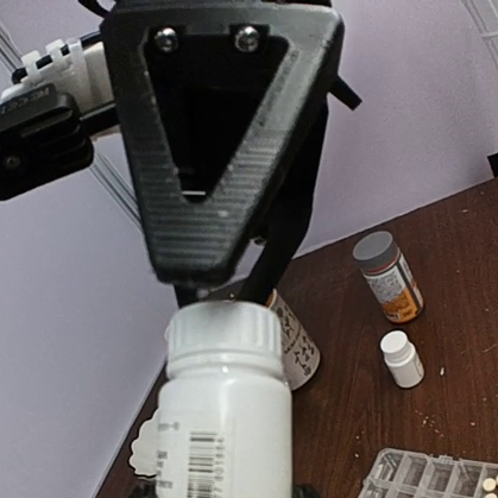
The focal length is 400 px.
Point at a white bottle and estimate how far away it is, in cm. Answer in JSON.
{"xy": [222, 458], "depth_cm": 7.6}
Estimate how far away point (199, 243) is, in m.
0.08
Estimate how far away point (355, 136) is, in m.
0.65
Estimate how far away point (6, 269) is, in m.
0.62
